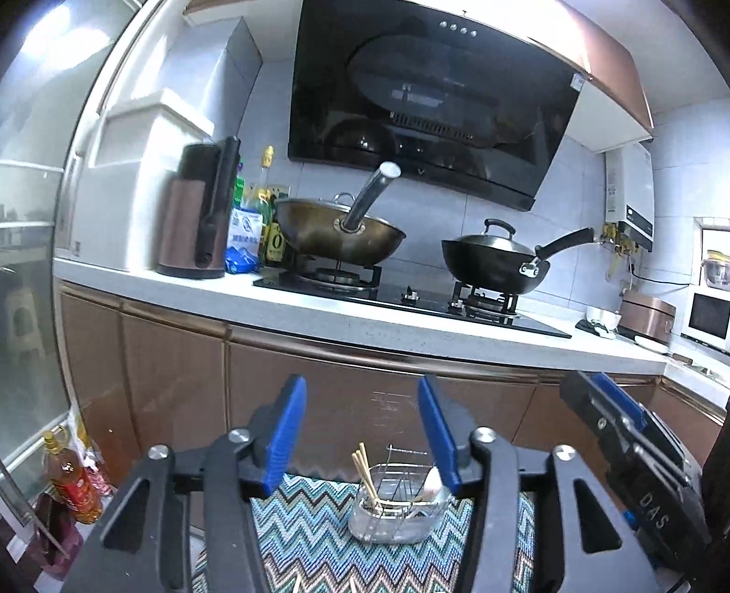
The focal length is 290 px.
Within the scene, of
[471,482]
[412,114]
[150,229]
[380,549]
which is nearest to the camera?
[471,482]

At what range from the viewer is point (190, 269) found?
445mm

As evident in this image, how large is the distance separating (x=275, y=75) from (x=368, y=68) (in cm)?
54.3

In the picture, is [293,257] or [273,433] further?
[293,257]

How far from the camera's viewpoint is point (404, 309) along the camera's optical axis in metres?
0.51

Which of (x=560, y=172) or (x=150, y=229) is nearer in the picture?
(x=150, y=229)

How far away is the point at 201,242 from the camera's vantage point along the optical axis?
0.44 metres

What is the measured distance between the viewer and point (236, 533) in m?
0.05

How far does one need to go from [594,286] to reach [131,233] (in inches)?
65.04

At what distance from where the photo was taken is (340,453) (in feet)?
1.52

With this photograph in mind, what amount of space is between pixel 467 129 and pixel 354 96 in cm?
34.0

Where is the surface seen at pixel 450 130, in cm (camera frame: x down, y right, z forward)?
(-43.0, 22.1, 62.2)

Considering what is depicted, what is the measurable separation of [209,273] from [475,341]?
1.568 feet

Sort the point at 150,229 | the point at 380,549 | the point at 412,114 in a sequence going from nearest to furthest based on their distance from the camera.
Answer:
the point at 380,549
the point at 150,229
the point at 412,114

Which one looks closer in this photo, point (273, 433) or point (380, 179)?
point (273, 433)

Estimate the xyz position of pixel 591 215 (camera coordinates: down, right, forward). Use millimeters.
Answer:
(-387, 1056, 979)

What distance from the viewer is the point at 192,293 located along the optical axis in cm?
39.8

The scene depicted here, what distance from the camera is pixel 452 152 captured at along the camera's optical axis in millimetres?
806

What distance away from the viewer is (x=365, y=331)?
41.7 centimetres

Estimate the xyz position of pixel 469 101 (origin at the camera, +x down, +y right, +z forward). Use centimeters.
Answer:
(-52.0, 27.5, 58.9)

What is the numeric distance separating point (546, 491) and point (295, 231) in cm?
62.0

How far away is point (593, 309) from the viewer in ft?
3.06

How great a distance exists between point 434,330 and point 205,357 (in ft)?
1.25
